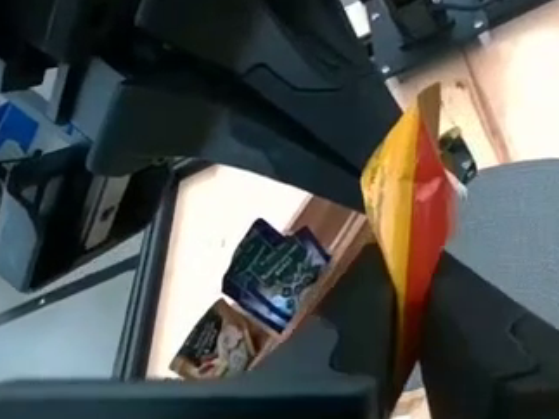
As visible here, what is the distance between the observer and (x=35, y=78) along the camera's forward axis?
0.14 meters

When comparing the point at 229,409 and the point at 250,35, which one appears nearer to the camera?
the point at 229,409

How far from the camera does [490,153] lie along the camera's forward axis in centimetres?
47.2

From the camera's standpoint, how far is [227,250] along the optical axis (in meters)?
0.61

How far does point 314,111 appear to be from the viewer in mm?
123

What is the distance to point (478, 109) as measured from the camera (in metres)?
0.51

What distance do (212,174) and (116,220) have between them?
1.719 ft

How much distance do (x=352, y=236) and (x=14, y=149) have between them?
318.5 cm

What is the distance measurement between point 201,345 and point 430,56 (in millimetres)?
363

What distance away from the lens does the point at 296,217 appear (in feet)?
1.64

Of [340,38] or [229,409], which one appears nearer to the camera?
[229,409]

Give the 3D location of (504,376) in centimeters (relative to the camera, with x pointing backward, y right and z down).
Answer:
(-5.9, 2.4, 1.8)

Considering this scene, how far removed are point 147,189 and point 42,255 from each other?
4.5cm

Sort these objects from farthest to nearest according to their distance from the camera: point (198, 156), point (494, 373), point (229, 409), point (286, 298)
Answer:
point (286, 298) → point (198, 156) → point (494, 373) → point (229, 409)

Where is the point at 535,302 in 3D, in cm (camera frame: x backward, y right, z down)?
(-37.8, 18.0, 6.5)

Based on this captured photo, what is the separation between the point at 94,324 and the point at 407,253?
226.2 centimetres

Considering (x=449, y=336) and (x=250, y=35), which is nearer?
(x=449, y=336)

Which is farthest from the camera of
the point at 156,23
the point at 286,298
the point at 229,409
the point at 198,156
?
the point at 286,298

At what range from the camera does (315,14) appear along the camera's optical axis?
13.6 centimetres

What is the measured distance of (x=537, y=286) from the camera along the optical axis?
38.3 centimetres

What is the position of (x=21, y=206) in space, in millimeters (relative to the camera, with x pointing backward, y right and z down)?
(-155, -66, -1)

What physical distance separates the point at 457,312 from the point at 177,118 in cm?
8.2

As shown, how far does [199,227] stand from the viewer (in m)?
0.66
